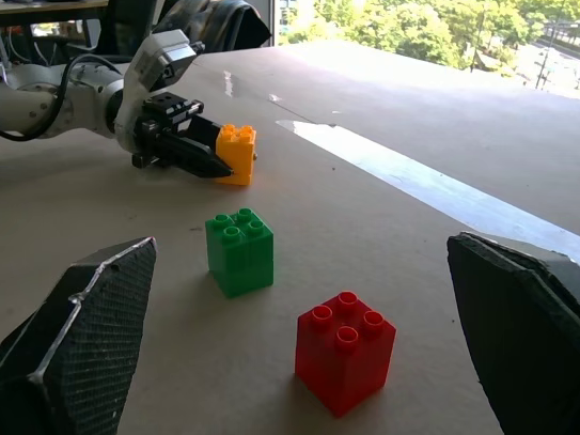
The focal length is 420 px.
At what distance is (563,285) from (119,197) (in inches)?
13.37

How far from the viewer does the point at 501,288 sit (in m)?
0.080

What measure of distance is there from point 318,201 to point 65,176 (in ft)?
0.770

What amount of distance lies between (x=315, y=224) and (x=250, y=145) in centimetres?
8.9

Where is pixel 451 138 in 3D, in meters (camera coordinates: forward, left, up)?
(0.473, -0.179, 0.088)

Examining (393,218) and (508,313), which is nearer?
(508,313)

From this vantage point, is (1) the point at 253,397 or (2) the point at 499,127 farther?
(2) the point at 499,127

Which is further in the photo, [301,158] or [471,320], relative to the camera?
[301,158]

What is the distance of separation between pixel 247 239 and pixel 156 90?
0.195m

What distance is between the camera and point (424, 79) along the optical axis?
2.249 ft

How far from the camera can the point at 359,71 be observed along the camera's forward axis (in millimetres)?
730

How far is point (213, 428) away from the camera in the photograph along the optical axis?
0.186 m

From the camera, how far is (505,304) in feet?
0.257

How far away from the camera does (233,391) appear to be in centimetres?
20.2

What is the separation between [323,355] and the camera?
0.619 ft

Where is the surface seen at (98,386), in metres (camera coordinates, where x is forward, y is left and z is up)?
(0.070, 0.032, -0.029)

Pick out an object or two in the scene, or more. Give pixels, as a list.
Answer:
- dark chair (129, 18)

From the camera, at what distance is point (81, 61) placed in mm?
387
